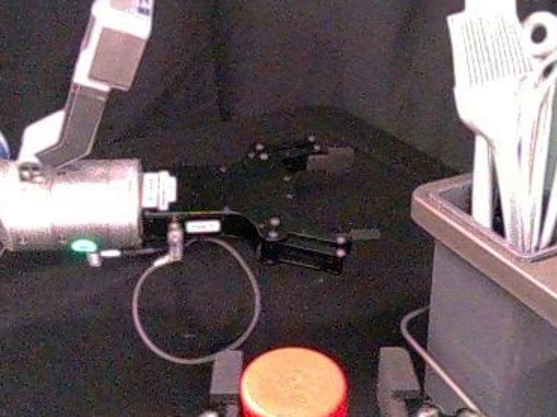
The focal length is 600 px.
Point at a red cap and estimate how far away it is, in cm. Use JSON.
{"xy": [291, 387], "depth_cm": 14.0}
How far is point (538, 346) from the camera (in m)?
0.26
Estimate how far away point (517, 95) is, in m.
0.25
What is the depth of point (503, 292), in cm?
25.2
